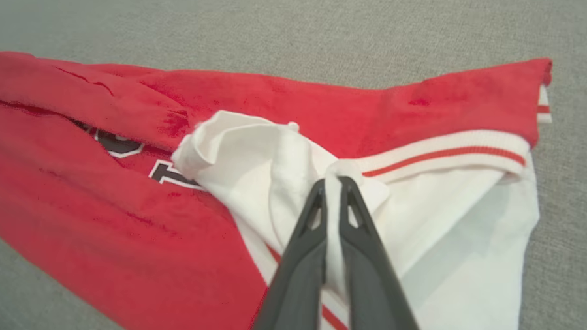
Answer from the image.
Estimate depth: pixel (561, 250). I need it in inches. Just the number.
5.0
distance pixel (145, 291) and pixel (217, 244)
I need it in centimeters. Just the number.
4.1
